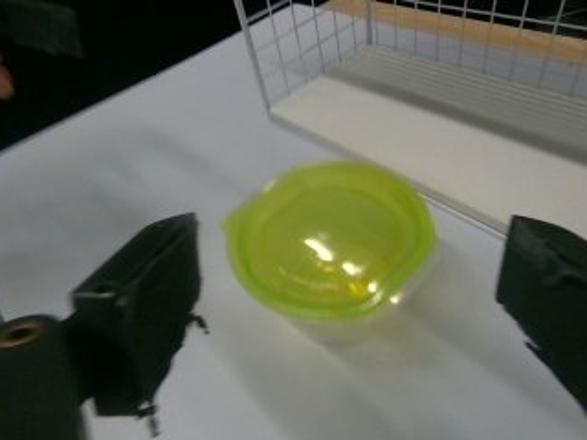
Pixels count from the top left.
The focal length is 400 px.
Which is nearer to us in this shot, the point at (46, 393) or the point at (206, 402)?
The point at (46, 393)
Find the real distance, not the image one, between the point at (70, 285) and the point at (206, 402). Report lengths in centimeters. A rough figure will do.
Approximately 15 centimeters
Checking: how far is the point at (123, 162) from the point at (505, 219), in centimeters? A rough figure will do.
Approximately 34 centimeters
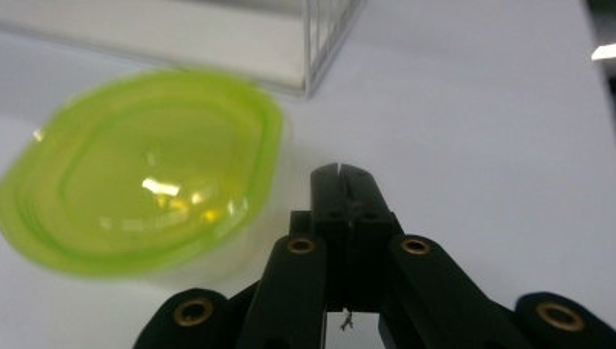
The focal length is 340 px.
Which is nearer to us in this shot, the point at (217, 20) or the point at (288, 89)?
The point at (288, 89)
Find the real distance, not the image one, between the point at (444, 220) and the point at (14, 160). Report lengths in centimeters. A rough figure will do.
Approximately 27 centimeters
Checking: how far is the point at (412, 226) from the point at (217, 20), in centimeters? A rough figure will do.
Approximately 23 centimeters
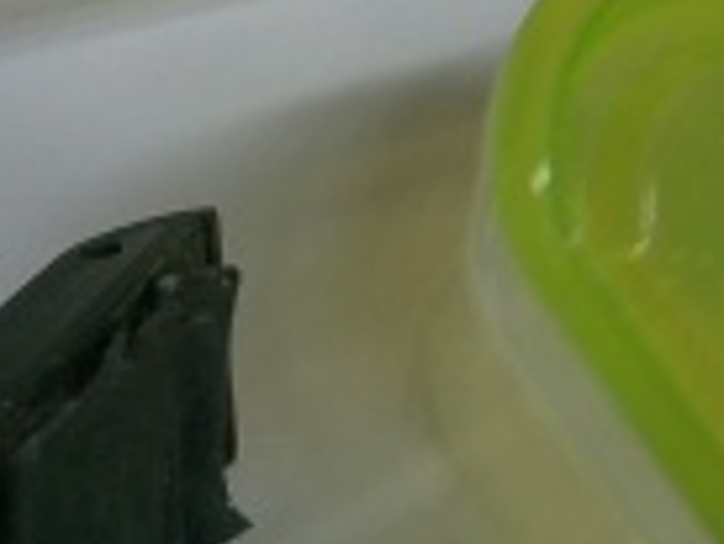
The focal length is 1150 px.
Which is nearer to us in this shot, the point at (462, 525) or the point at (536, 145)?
The point at (536, 145)
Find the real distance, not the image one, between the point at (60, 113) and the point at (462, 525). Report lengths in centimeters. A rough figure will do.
Approximately 8 centimeters
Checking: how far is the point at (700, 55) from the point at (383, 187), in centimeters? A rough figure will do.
Approximately 6 centimeters
